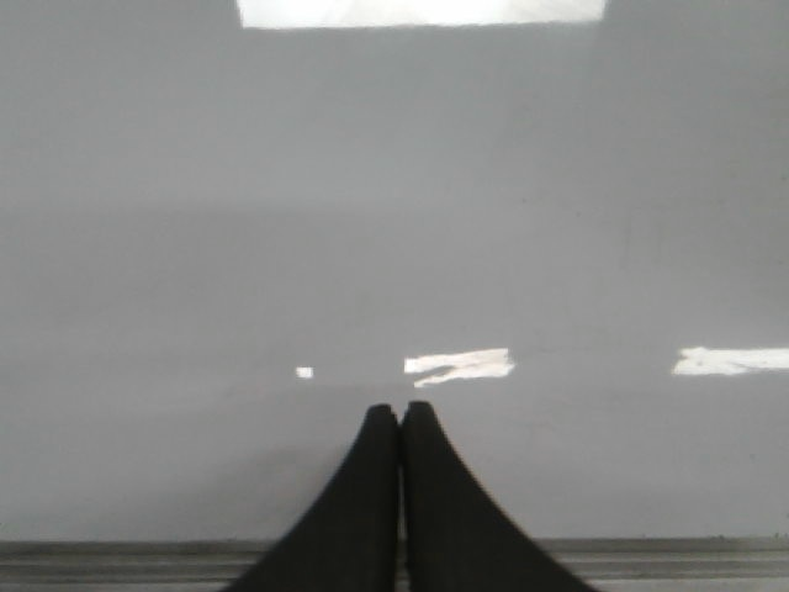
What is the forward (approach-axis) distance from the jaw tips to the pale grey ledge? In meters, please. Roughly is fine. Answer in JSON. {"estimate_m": 0.01}
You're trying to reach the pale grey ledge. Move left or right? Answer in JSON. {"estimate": "right"}
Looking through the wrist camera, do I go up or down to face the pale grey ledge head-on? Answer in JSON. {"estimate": "down"}
